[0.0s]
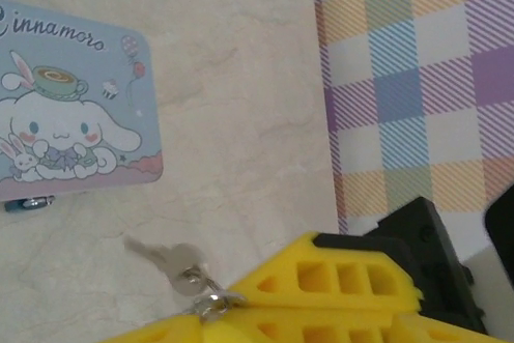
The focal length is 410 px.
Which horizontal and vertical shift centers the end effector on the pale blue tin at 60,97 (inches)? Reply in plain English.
Jog 6.5 inches left and 0.0 inches up.
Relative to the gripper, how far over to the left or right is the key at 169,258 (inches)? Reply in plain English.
For the key at 169,258: 5.3 inches left.
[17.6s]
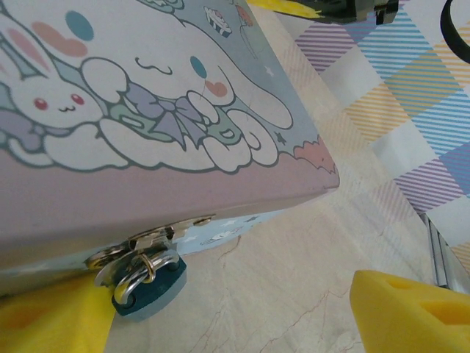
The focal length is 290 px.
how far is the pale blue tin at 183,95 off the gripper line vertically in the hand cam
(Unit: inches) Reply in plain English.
Move 2.3 inches up.
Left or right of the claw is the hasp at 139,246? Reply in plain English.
I'm going with left.
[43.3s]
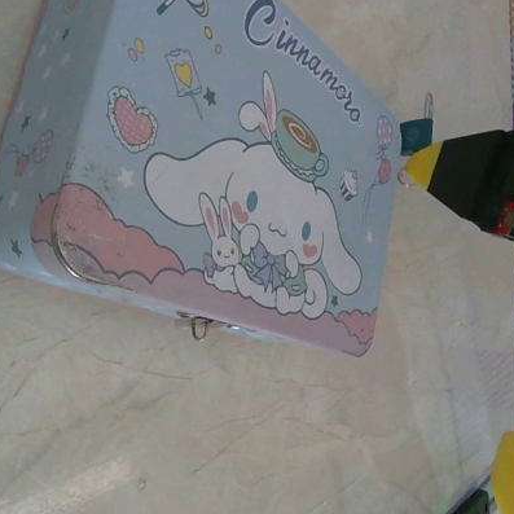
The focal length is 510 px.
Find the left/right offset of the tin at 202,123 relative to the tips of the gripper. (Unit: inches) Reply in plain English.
0.4 inches left.
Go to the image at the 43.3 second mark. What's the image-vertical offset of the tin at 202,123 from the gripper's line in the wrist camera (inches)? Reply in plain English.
I'd say 1.6 inches up.
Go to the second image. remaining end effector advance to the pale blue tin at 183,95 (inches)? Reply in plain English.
About 0.5 inches.
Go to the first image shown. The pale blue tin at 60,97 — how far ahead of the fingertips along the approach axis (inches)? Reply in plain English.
Approx. 8.4 inches.
